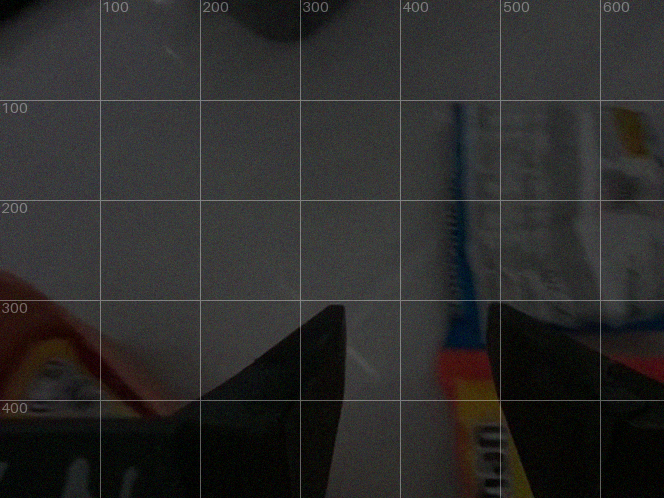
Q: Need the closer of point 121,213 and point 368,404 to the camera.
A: Point 368,404
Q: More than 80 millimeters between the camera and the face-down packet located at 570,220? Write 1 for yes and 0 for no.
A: 1
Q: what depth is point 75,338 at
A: 194 millimeters
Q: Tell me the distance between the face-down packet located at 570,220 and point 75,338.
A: 215 millimeters
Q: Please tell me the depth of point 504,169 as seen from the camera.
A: 207 millimeters
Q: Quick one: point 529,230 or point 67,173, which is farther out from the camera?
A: Point 67,173
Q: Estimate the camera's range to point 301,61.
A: 272 millimeters
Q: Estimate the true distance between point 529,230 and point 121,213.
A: 207 millimeters
